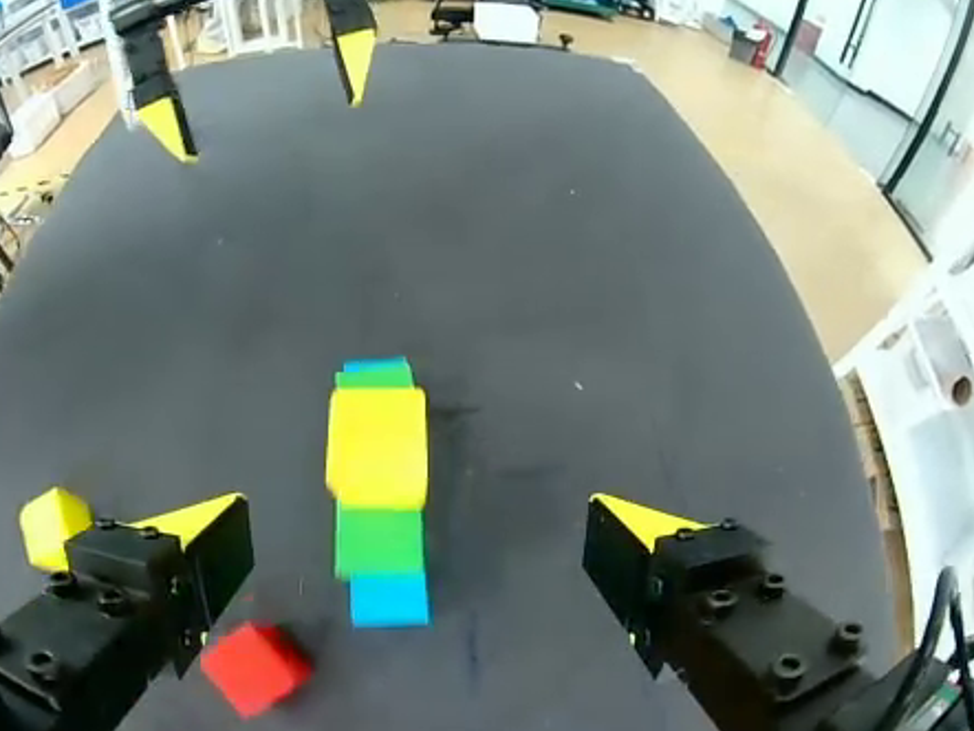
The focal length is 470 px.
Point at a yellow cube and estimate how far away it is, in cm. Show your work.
Position in the image: (373, 421)
Edge pixels: (329, 449), (426, 449)
Span in pixels = 426 - 329 = 97 px
Real span ~ 2.9 cm
Depth = focal length * real span / span in pixels = 470 * 2.9 / 97 = 14.1 cm
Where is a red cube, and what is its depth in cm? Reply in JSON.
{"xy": [252, 663], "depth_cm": 14.1}
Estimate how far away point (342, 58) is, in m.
0.20
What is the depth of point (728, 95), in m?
2.27
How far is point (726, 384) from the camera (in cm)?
24.9
